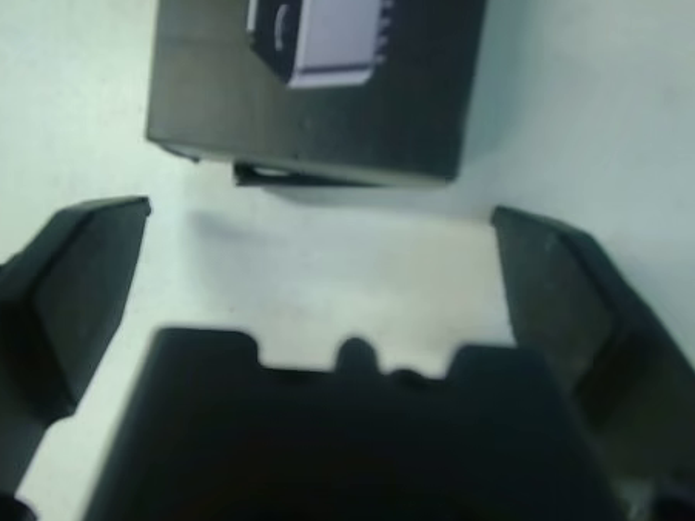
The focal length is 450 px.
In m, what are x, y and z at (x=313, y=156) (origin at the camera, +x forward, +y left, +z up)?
(0.103, 0.008, 0.024)

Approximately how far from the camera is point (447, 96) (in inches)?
3.85

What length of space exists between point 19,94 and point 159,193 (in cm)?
5.4

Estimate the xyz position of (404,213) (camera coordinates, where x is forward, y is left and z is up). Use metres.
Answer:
(0.123, -0.015, 0.013)

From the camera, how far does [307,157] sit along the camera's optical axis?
103 mm

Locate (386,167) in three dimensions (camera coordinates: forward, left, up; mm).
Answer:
(101, -9, 21)

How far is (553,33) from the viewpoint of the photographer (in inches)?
4.46

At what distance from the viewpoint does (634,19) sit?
0.11m

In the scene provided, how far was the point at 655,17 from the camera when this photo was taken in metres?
0.11

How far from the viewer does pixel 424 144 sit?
0.328 feet

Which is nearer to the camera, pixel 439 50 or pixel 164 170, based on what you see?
pixel 439 50

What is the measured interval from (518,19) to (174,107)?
87 mm

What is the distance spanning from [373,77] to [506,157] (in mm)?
42

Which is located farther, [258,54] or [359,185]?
[359,185]

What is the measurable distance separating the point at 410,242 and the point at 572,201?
0.04 meters

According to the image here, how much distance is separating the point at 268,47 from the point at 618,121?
8.7cm

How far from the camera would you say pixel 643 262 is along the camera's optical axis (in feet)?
0.40

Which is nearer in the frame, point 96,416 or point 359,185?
point 359,185

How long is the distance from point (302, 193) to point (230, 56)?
0.04 metres

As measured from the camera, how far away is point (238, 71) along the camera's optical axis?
0.338ft

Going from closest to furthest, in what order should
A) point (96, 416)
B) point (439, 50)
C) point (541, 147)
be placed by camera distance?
1. point (439, 50)
2. point (541, 147)
3. point (96, 416)

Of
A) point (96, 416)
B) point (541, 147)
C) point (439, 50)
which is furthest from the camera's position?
point (96, 416)

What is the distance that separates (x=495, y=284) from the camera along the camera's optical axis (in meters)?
0.12
